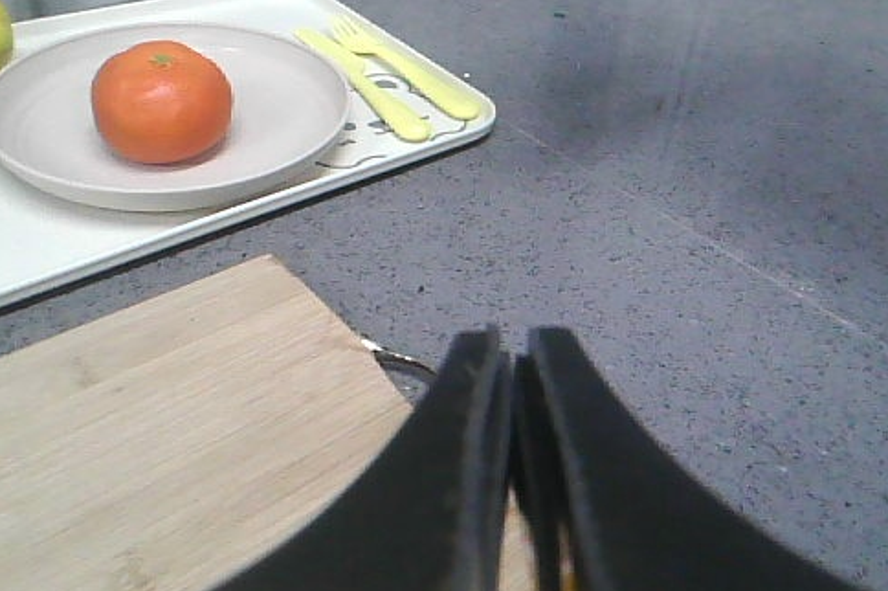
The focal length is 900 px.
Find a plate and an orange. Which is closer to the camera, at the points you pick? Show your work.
Plate: at (35, 120), depth ≈ 52.7 cm
Orange: at (162, 100), depth ≈ 46.8 cm
Depths: 46.8 < 52.7
Closer: orange
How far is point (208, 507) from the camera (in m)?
0.314
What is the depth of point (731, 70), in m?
0.707
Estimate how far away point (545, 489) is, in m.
0.097
